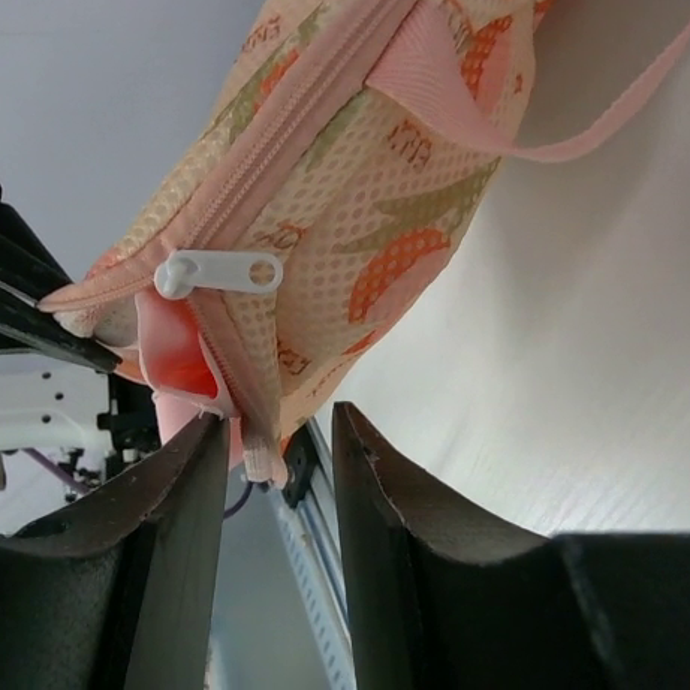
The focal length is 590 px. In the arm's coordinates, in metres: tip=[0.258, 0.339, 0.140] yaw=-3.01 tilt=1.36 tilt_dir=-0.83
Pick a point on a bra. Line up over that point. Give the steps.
Bra: pixel (171, 364)
Spot straight below the gripper: (635, 405)
Offset right in the picture ≈ 0.009 m, after correcting for the viewing angle (in raw pixels, the point is left of the landing spot)
Offset up in the picture ≈ 0.013 m
Picture right, in the arm's axes = (cos(yaw), sin(yaw)) = (cos(-3.01), sin(-3.01)) = (-0.991, -0.131)
Picture up, in the arm's axes = (-sin(yaw), cos(yaw)) = (0.131, -0.991)
Move = offset right × picture right + offset up × picture up = 0.009 × (-0.991, -0.131) + 0.013 × (0.131, -0.991) = (-0.007, -0.014) m
Target = tip + move = (0.258, 0.339) + (-0.007, -0.014) = (0.251, 0.325) m
Length of the move = √((-0.007)² + (-0.014)²) = 0.016 m
Lined up before the move (within 0.02 m)? 0.016 < 0.02, so yes
